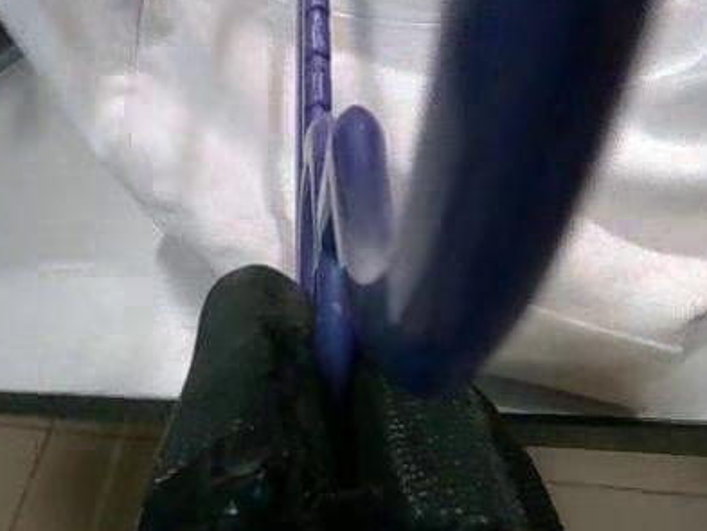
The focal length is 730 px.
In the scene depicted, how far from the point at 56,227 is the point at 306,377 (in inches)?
7.73

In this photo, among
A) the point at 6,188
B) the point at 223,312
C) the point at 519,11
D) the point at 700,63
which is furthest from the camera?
the point at 6,188

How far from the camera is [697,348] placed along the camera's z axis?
16.2 centimetres

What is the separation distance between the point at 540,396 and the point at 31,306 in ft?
0.508

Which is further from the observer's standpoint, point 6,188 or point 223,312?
point 6,188

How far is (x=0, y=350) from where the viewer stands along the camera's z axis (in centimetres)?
21.4

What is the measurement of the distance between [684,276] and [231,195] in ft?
0.363

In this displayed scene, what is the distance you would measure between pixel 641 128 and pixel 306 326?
147mm

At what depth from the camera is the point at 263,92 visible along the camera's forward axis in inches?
7.88

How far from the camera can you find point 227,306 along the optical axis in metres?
0.078

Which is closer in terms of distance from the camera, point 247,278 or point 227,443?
point 227,443

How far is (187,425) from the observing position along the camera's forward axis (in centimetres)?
6.4

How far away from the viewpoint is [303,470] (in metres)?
0.060

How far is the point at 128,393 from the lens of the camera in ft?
0.634

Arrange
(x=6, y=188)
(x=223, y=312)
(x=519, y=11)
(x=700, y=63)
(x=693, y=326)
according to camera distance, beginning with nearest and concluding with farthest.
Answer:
(x=519, y=11), (x=223, y=312), (x=693, y=326), (x=700, y=63), (x=6, y=188)

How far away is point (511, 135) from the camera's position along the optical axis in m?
0.062

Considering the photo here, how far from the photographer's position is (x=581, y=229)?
0.597 ft

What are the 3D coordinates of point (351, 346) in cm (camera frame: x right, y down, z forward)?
(-0.1, 0.9, 7.7)

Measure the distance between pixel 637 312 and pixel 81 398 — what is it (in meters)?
0.147

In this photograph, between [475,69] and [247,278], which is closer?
[475,69]

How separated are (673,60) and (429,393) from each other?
0.557 feet

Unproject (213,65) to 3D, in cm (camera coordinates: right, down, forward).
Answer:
(-4.1, -5.7, 20.2)

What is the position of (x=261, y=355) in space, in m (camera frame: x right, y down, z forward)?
(-0.009, 0.009, 0.069)
